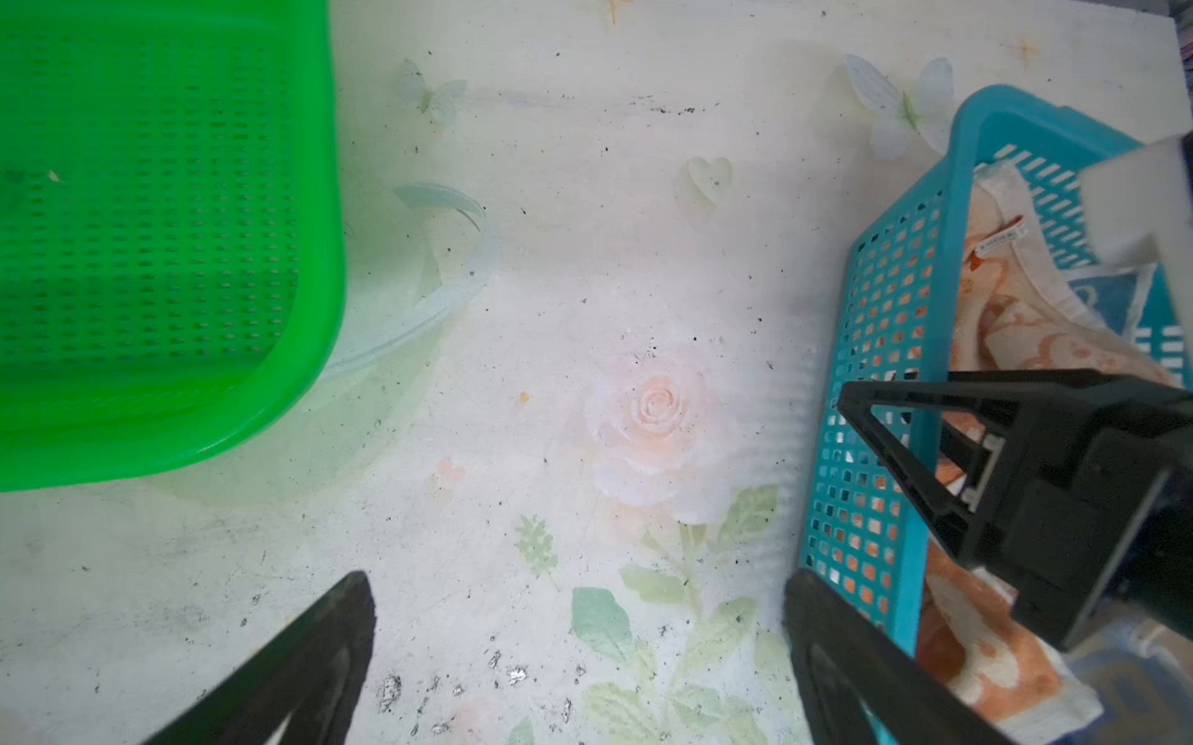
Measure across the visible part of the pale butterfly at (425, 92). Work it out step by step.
Physical span ~ 3.8 cm
Edge pixels: (398, 82), (457, 104)
Span in pixels = sqrt((457 - 398)**2 + (104 - 82)**2) = 63 px
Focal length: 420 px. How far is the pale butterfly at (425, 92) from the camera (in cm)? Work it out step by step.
Depth = focal length * physical span / span in pixels = 420 * 3.8 / 63 = 25.3 cm
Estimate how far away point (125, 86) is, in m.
0.226
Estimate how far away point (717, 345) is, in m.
0.287
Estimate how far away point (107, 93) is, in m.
0.224
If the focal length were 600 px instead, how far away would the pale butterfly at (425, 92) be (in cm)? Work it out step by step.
Depth = focal length * physical span / span in pixels = 600 * 3.8 / 63 = 36.2 cm
